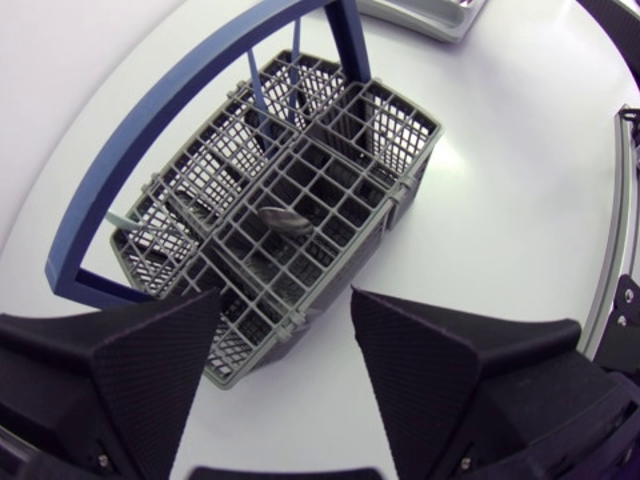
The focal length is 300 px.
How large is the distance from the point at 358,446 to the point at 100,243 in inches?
15.84

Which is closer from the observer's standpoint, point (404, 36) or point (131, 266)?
point (131, 266)

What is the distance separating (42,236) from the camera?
0.37m

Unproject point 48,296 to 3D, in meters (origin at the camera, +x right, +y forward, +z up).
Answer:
(-0.428, 0.333, -0.104)

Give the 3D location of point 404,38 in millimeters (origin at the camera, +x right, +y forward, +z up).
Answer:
(130, 349, 282)

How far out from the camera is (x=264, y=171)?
0.600 ft

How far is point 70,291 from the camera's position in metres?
0.10

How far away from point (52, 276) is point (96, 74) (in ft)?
1.98

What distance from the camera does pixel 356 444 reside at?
9.43 inches

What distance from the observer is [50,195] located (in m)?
0.39

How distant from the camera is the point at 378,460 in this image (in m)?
0.23

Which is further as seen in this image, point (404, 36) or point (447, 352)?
point (404, 36)

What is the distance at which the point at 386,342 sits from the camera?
0.274 ft

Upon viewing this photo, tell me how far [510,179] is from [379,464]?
31.9cm

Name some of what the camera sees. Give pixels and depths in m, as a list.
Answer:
- basket [311,174]: 0.188 m

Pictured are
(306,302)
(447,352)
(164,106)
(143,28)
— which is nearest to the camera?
(447,352)

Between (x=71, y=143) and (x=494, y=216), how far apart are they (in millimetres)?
684

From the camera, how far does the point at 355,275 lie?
0.910 feet
